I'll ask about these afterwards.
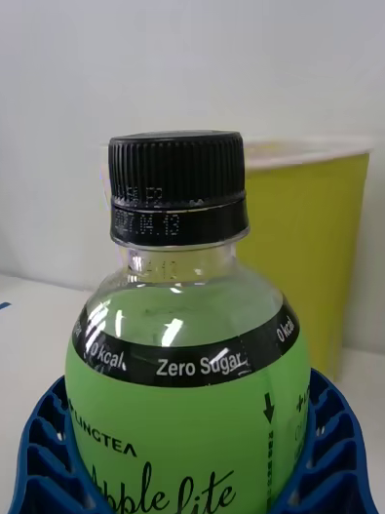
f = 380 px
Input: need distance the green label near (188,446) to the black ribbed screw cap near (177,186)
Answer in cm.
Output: ~5.2 centimeters
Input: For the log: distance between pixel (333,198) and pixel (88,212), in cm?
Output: Roughly 40.9 centimeters in a straight line.
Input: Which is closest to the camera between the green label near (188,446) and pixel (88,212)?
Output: Should be the green label near (188,446).
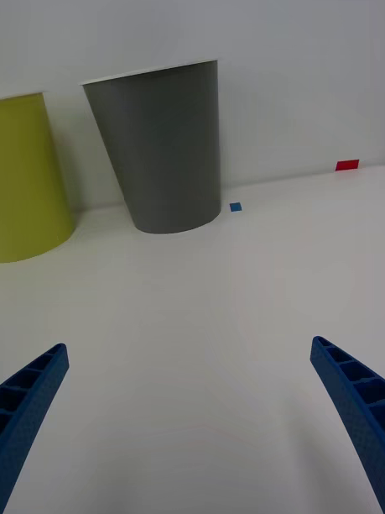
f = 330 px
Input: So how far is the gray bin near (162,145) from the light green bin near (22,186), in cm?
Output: Around 21.4 centimeters, point to point.
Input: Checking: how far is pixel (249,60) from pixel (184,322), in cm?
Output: It comes to 46.7 centimeters.
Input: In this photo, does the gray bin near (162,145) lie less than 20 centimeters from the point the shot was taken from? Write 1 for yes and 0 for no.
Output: 0
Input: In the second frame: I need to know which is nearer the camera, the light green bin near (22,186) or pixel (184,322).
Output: I'd say pixel (184,322).
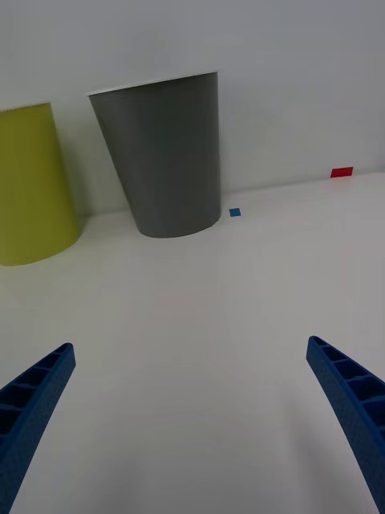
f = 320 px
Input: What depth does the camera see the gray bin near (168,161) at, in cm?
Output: The gray bin near (168,161) sits about 45.8 centimeters away.
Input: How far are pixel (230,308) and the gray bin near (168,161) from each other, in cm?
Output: Around 23.8 centimeters, point to point.
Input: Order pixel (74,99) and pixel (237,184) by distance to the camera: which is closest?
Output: That would be pixel (74,99).
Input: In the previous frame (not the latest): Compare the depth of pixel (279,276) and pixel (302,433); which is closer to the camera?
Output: The nearer one is pixel (302,433).
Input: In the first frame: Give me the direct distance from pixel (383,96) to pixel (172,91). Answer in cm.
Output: Estimated: 21.6 centimeters.
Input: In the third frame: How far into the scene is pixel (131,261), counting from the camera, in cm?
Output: Maybe 47.4 centimeters.
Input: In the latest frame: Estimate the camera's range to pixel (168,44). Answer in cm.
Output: About 52.7 centimeters.
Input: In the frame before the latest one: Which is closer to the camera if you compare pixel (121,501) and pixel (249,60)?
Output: Pretty sure it's pixel (121,501).
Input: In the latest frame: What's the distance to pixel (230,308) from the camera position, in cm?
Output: Maybe 34.6 centimeters.
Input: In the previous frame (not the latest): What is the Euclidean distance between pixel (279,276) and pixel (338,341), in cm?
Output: Straight line: 11.1 centimeters.
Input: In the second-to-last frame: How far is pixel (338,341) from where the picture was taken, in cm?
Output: Around 28.5 centimeters.
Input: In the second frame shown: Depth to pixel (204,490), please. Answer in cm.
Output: I'd say 20.1 centimeters.
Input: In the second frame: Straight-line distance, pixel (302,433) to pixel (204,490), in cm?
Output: That's roughly 7.4 centimeters.
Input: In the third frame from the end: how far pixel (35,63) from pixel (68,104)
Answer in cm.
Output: approx 7.5 centimeters
